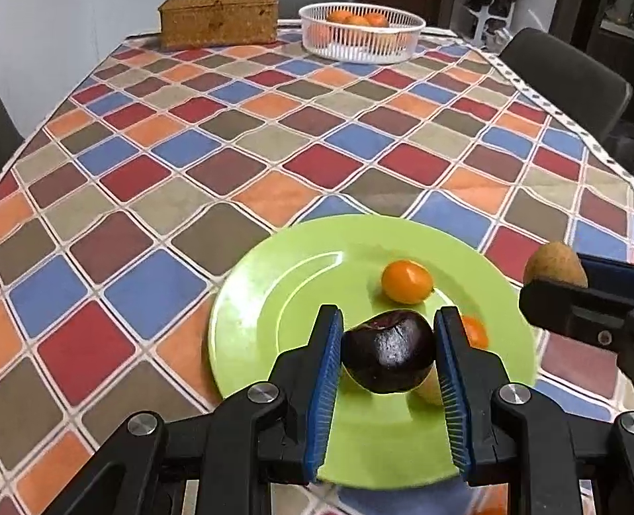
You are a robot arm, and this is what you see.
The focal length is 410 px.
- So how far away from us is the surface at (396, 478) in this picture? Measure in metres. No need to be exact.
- Roughly 0.19 metres.
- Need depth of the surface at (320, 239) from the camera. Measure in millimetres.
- Somewhere near 324 millimetres.
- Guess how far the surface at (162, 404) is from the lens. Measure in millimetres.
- 238 millimetres or so.
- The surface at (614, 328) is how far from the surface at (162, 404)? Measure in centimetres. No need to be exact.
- It comes to 25 centimetres.
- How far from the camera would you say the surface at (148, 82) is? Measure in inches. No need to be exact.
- It's 24 inches away.
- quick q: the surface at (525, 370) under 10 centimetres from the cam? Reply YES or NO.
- NO
